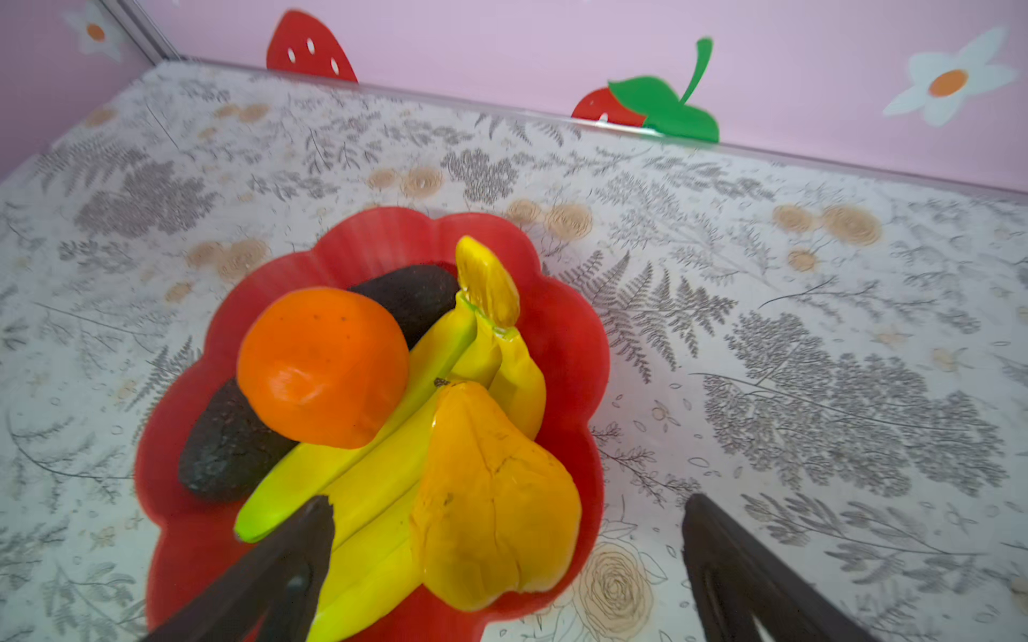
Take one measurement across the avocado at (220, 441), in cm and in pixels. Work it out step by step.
Physical size ≈ 4.4 cm
Edges: (197, 420), (261, 480)
Size in pixels = √((261 - 197)² + (480 - 420)²) = 88 px
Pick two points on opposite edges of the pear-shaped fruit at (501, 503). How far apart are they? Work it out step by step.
Physical size ≈ 6.1 cm
Edges: (420, 485), (579, 521)
Size in pixels = √((579 - 420)² + (521 - 485)²) = 163 px
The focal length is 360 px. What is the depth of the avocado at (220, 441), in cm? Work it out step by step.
Depth = focal length · physical size / size in pixels = 360 · 4.4 / 88 = 18.0 cm
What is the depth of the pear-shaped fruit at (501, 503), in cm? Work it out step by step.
Depth = focal length · physical size / size in pixels = 360 · 6.1 / 163 = 13.5 cm
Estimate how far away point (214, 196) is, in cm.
36.6
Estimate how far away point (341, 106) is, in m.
0.42
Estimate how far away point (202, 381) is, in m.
0.21
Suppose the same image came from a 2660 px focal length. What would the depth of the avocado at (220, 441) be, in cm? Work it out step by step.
Depth = focal length · physical size / size in pixels = 2660 · 4.4 / 88 = 133.0 cm
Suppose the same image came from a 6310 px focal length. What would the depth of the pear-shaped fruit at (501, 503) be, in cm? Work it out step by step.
Depth = focal length · physical size / size in pixels = 6310 · 6.1 / 163 = 236.1 cm
